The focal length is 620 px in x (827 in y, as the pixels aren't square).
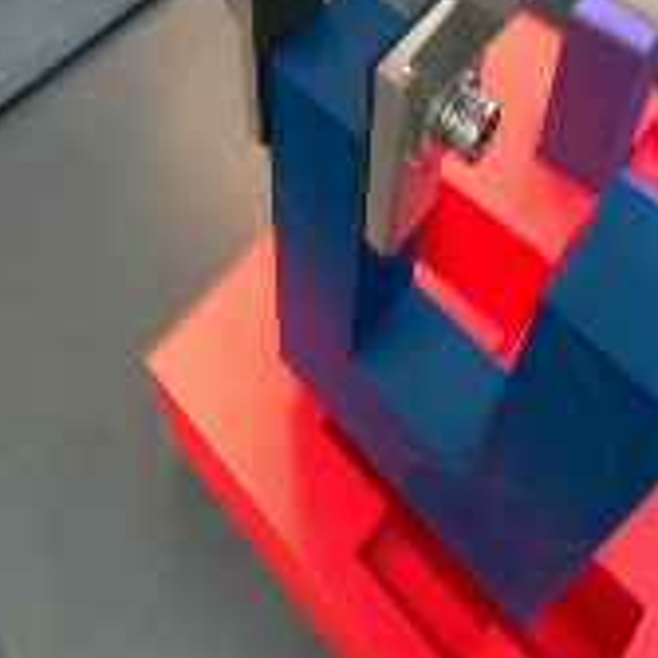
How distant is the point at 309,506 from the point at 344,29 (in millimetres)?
116

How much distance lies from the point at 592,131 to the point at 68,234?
0.863 feet

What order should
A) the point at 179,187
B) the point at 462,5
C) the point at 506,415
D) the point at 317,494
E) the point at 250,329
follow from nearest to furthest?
the point at 462,5
the point at 506,415
the point at 317,494
the point at 250,329
the point at 179,187

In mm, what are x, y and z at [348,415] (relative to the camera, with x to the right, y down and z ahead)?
(6, 21, 202)

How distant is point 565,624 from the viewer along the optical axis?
23.0cm

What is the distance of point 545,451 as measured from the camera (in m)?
0.135

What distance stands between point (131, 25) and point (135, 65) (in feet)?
0.111

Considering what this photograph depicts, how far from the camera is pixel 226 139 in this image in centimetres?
35.7

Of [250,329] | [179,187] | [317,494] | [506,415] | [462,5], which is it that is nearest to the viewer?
[462,5]

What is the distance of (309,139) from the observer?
0.471ft

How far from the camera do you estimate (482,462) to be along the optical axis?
6.21 inches

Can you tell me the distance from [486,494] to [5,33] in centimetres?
36.3

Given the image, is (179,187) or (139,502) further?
(179,187)

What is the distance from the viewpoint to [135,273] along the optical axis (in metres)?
0.317

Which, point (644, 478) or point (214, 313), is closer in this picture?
point (644, 478)

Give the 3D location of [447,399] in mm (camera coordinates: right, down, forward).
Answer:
(34, 15, 181)

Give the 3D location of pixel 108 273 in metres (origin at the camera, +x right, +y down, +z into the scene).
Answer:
(-0.116, -0.022, 0.318)

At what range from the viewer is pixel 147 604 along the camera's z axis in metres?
0.247

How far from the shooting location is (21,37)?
374 mm

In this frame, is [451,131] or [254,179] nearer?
[451,131]

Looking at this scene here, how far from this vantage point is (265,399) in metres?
0.223

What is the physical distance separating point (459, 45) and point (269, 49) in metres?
0.049

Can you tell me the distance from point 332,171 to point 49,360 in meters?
0.210
